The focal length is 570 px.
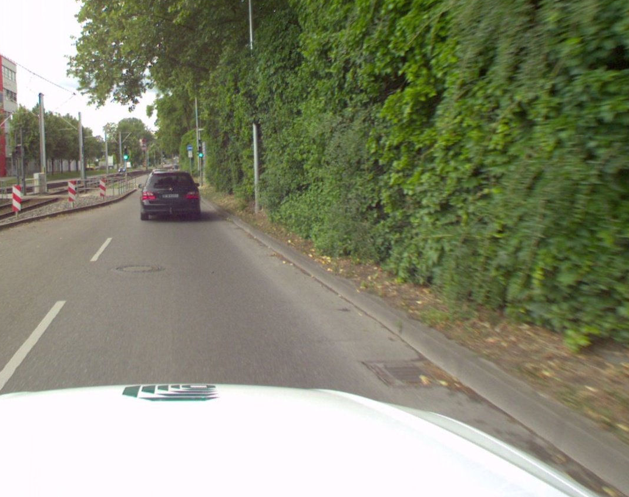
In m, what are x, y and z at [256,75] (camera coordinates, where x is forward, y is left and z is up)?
(13.32, 1.40, 4.04)

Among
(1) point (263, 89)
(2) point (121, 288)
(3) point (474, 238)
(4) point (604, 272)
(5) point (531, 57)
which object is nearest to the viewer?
(5) point (531, 57)

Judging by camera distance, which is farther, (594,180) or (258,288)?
(258,288)

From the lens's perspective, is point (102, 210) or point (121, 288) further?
point (102, 210)

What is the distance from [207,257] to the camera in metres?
9.69

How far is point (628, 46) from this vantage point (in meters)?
3.56

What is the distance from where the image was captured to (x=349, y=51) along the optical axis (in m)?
6.14

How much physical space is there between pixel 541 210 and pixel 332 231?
4872 mm

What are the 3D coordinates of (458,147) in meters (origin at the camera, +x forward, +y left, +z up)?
(5.11, -1.12, 0.85)

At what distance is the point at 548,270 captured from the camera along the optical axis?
4.68m

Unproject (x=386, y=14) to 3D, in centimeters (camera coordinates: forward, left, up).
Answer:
(545, -63, 215)

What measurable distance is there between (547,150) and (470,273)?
3.86ft

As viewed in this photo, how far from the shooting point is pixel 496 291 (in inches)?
204

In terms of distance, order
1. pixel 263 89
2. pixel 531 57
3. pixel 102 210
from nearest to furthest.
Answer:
pixel 531 57
pixel 263 89
pixel 102 210

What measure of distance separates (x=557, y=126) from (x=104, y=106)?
2527cm

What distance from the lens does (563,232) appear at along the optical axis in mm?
4542

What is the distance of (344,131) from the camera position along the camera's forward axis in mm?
7619

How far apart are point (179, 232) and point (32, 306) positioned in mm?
7211

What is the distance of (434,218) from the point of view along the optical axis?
5.76m

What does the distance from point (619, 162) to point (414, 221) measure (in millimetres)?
2235

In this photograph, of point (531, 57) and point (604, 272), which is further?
point (604, 272)

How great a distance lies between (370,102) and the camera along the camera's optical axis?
694 centimetres

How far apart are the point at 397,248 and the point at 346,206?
1685mm
